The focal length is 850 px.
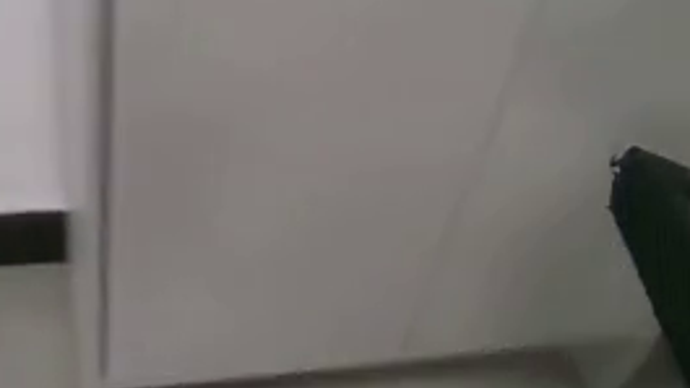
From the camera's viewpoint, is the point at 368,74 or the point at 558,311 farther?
the point at 558,311

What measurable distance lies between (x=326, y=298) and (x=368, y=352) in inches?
2.79

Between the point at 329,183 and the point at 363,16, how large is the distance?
0.088 m

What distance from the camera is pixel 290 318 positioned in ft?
1.502

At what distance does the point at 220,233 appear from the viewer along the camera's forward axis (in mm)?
390

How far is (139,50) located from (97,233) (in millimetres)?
97

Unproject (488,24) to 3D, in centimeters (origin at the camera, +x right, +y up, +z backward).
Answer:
(5.7, 7.0, -36.2)

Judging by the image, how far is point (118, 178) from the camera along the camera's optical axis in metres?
0.343

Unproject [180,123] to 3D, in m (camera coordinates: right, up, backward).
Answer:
(-0.068, 0.029, -0.337)

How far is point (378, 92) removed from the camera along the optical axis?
1.199ft

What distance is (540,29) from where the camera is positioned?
1.229 feet

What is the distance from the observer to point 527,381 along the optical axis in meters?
0.647

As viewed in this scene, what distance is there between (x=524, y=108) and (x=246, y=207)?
0.446 ft

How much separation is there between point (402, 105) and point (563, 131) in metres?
0.093

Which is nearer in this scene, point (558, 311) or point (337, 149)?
point (337, 149)

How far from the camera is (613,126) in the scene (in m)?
0.435

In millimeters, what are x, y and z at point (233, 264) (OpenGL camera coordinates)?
(-56, -34, -409)

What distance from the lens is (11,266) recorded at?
0.608 metres

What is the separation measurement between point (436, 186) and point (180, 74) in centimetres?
15.2

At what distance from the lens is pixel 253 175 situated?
0.372 m
